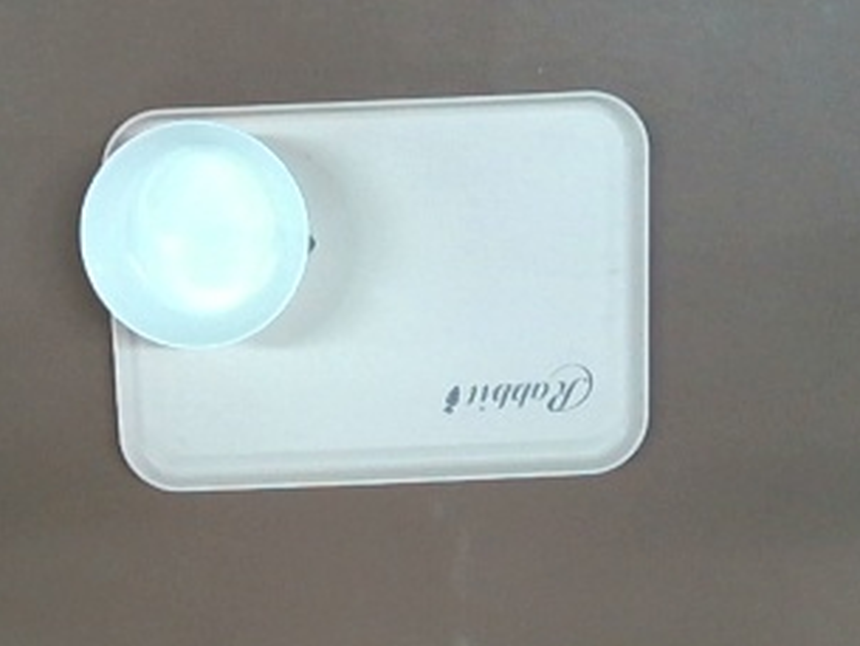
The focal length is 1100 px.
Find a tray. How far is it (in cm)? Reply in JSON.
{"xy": [489, 297], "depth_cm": 62.6}
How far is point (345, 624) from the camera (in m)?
0.654
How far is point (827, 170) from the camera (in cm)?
61.8
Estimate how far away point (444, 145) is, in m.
0.615
